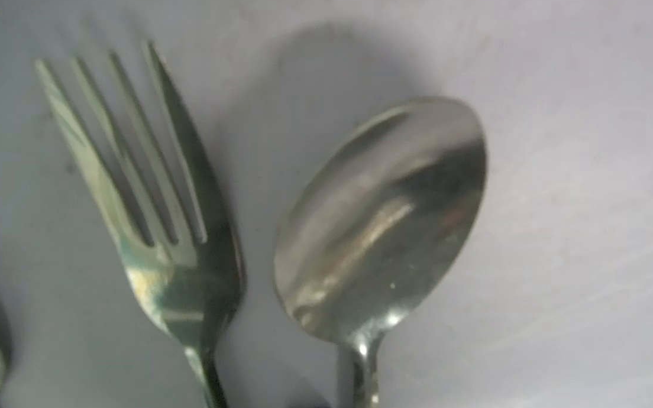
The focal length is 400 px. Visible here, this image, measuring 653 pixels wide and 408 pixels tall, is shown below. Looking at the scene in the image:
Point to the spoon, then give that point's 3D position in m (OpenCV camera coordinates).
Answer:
[384, 217], at (0.010, 0.002, 0.071)

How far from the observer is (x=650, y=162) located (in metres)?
0.073

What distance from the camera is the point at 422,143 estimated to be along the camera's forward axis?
0.224 ft

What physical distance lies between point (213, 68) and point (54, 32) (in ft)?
0.085

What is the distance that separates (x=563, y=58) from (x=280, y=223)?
5.3 centimetres

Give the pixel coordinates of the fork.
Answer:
[161,241]

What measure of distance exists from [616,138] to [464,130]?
0.086ft

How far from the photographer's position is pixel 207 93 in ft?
0.215

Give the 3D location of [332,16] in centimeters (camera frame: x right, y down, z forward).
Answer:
(0.1, -2.7, 6.2)

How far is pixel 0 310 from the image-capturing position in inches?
3.16

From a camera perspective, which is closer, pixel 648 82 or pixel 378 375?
pixel 648 82

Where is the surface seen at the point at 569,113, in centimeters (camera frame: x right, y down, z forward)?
(4.0, -1.4, 6.9)

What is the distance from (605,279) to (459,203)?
35 mm

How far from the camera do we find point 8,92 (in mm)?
64

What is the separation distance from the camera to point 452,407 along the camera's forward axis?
3.68 inches

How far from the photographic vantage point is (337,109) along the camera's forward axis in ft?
0.221

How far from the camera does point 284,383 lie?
9.0cm
